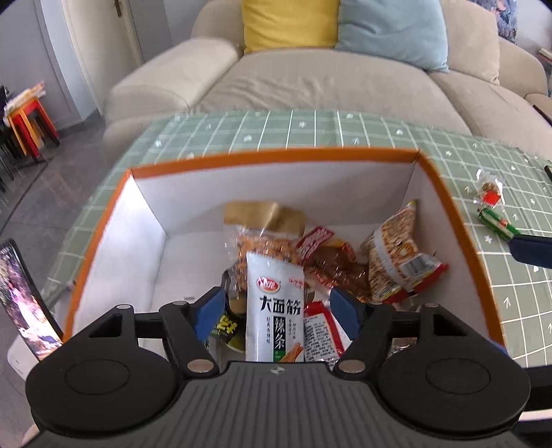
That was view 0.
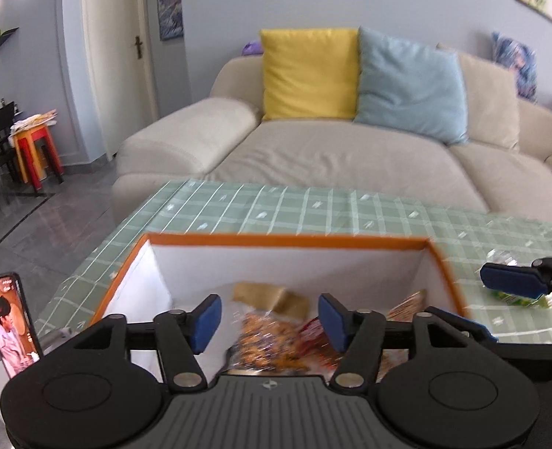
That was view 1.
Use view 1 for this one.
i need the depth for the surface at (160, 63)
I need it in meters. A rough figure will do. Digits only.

2.15

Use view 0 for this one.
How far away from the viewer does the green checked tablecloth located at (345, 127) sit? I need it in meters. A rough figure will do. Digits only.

0.44

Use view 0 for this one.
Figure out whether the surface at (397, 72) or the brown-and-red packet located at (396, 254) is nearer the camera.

brown-and-red packet located at (396, 254)

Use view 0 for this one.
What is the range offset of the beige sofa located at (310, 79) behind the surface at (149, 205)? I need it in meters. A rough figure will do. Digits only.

0.31

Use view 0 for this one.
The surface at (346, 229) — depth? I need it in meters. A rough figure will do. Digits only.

0.29

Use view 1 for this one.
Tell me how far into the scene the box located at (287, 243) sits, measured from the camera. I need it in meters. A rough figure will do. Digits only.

0.26

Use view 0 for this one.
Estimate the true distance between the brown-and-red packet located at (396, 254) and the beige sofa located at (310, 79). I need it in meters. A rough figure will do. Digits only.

0.56

